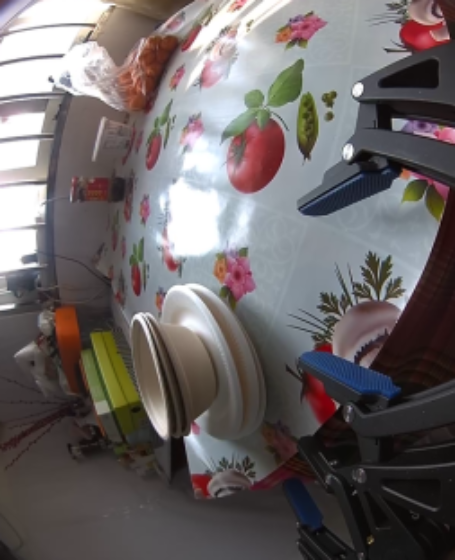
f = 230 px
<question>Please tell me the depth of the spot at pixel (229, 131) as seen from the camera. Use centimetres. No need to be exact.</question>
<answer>19</answer>
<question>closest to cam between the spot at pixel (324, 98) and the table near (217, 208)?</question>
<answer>spot at pixel (324, 98)</answer>
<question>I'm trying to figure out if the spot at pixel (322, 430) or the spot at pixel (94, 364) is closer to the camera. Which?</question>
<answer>spot at pixel (322, 430)</answer>
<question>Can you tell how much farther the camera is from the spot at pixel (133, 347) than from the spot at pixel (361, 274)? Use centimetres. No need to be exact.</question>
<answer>14</answer>
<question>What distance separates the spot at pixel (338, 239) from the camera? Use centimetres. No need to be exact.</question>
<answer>12</answer>
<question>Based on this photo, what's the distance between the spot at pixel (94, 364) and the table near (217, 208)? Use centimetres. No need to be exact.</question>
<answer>59</answer>
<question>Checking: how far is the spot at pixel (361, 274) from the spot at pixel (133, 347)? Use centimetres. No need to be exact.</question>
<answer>25</answer>
